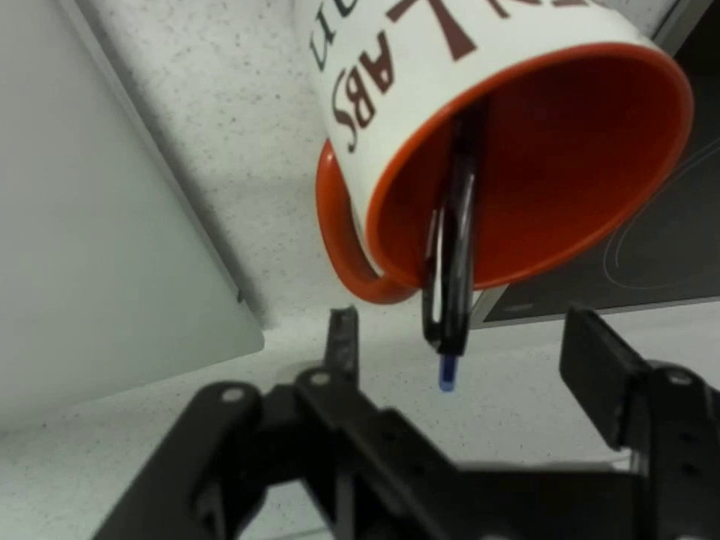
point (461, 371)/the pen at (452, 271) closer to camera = the pen at (452, 271)
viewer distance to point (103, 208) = 21 cm
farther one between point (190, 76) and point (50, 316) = point (50, 316)
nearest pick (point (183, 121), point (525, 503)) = point (525, 503)
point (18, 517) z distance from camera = 32 cm
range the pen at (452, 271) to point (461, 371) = 31 cm
